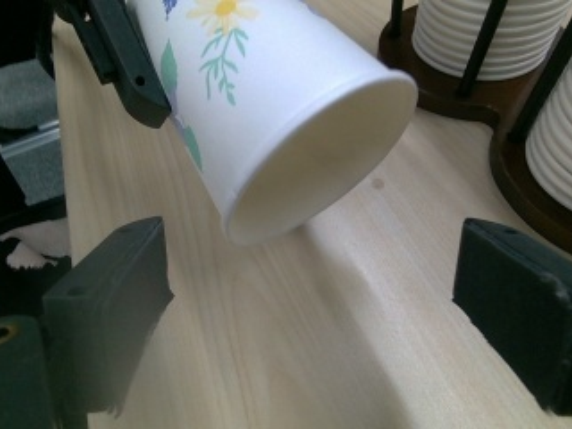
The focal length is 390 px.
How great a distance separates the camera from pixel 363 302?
158 mm

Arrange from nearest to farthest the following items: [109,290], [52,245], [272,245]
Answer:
[109,290], [272,245], [52,245]

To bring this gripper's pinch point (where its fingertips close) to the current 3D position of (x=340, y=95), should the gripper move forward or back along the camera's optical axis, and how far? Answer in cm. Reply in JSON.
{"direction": "back", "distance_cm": 2.7}

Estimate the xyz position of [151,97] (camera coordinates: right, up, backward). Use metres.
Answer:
(-0.041, 0.035, -0.116)

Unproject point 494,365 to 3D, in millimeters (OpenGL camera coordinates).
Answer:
(75, -55, -141)

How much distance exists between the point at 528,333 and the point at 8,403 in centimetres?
8.5

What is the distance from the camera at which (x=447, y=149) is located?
0.199 m

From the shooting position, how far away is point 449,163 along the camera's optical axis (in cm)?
19.4

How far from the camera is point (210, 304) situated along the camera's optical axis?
16.3cm

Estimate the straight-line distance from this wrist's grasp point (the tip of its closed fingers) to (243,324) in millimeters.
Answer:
62

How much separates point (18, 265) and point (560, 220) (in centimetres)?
31.6

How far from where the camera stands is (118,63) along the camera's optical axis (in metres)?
0.116

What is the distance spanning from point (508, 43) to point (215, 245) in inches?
6.72

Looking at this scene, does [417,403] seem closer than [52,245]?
Yes

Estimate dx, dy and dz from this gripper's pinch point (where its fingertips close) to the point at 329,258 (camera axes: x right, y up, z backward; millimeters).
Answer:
(13, -11, -58)

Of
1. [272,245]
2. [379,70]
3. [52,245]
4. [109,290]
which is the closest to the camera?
[109,290]

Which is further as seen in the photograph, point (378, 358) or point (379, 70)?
point (378, 358)

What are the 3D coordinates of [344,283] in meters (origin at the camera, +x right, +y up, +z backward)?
(0.024, -0.029, -0.164)

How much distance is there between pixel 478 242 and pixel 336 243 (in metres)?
0.088

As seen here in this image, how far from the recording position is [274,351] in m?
0.151

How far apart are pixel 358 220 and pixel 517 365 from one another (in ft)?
0.347

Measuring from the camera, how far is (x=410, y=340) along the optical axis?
148 millimetres

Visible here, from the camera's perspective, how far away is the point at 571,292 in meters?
0.067

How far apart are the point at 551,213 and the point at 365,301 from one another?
0.084 metres

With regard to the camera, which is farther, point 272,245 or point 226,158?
point 272,245

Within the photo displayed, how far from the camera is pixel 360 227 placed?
6.99 inches

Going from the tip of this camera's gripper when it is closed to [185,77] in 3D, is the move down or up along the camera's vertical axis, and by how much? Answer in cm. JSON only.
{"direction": "up", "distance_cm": 4.6}
